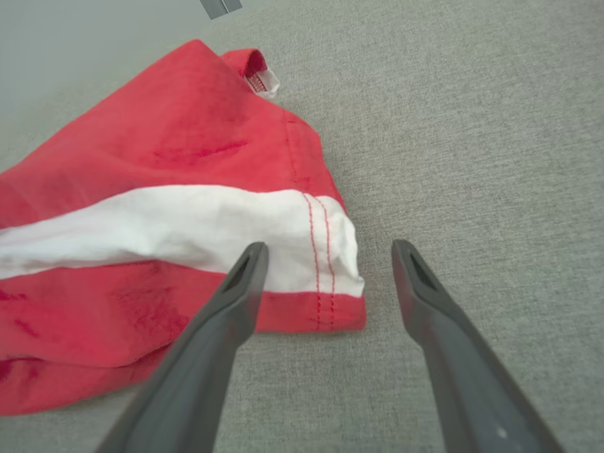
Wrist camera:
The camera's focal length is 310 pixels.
> Judging by depth only, is the garment at pixel (x=167, y=188) nearer to the viewer than the surface at (x=454, y=147)?
Options: No | Yes
Yes
> Judging by depth only, is the surface at (x=522, y=87) nearer to the viewer than the surface at (x=293, y=148)?
Options: Yes | No
No
> Judging by depth only, is the surface at (x=578, y=134) nearer to the viewer than the surface at (x=144, y=26)?
Options: No | Yes
Yes
> Judging by depth only, is the surface at (x=433, y=77) nearer to the viewer than the surface at (x=6, y=97)?
Options: Yes | No
Yes
> What is the true 3D distance from the surface at (x=578, y=134) to the surface at (x=293, y=148)?
Options: 28.3 cm | 13.0 cm
13.0 cm
